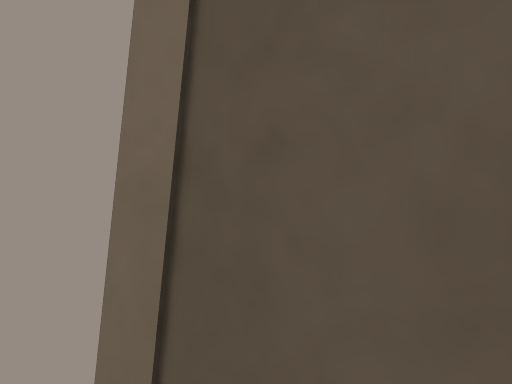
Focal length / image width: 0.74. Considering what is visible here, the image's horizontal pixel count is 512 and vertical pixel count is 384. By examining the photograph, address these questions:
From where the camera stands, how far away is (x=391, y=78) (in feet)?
2.596

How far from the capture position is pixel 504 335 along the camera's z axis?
685 millimetres

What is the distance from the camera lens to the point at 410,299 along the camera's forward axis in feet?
2.457

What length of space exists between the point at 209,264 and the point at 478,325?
0.572 meters

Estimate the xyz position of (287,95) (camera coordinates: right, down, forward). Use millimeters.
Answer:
(72, -221, 878)

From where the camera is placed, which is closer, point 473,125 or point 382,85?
point 473,125

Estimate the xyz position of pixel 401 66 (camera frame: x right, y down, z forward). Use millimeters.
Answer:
(298, -257, 785)

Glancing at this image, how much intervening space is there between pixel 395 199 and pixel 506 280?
0.780 ft

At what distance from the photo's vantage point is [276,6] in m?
0.904

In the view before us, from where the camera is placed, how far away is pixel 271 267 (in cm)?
86.5

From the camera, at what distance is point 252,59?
36.21 inches

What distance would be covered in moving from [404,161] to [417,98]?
12.9 cm

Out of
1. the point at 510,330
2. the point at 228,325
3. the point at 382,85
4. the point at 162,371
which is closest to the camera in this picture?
the point at 510,330

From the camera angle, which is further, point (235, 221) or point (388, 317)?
point (235, 221)

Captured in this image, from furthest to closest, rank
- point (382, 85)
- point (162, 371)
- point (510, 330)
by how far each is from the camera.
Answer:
point (162, 371) > point (382, 85) > point (510, 330)

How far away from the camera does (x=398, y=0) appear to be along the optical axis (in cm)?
79.6

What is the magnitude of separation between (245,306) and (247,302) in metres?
0.011

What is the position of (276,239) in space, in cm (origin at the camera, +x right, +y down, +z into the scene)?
(4.6, 10.7, 86.5)

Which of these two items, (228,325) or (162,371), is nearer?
(228,325)

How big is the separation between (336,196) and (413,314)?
0.904ft

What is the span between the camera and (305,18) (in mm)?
874

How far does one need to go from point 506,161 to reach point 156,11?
2.943ft

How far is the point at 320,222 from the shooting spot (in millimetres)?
829
